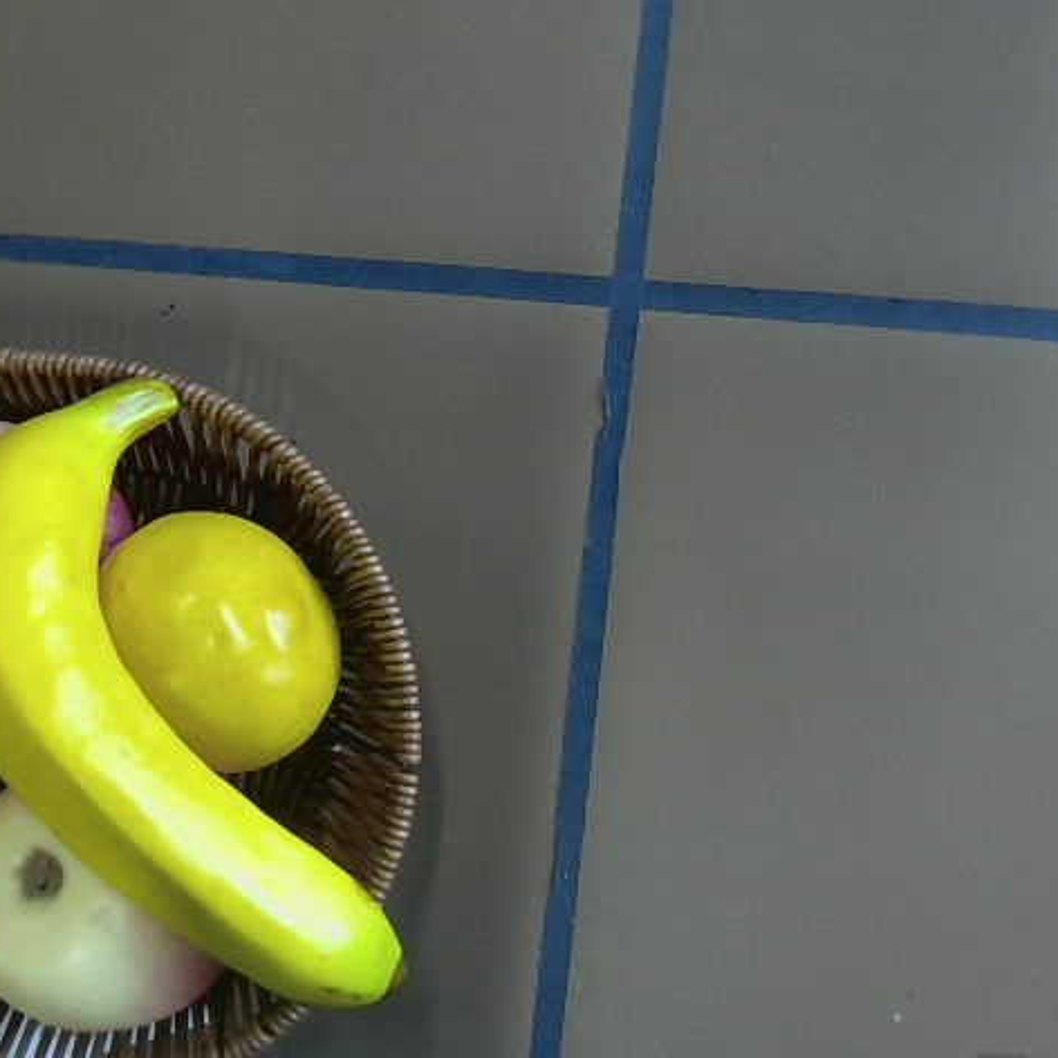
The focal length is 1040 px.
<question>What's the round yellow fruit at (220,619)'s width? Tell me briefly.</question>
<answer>Width-wise, the round yellow fruit at (220,619) comes in at 2.2 inches.</answer>
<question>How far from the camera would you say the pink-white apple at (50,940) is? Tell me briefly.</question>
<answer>Looking through the camera, the pink-white apple at (50,940) is about 11.0 inches away.</answer>
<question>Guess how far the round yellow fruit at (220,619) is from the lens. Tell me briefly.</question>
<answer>The distance between the lens and the round yellow fruit at (220,619) is 11.0 inches.</answer>
